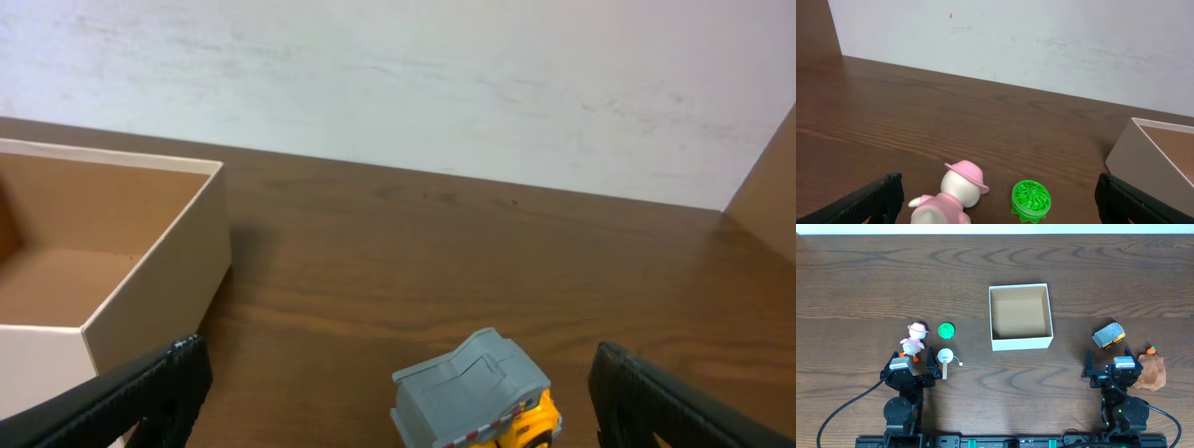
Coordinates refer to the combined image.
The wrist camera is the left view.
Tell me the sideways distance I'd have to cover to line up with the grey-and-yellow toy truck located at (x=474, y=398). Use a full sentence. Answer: Compared with the fingertips, the grey-and-yellow toy truck located at (x=474, y=398) sits off to the side by 4.2 cm to the right.
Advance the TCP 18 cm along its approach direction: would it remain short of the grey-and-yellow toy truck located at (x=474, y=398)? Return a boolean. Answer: false
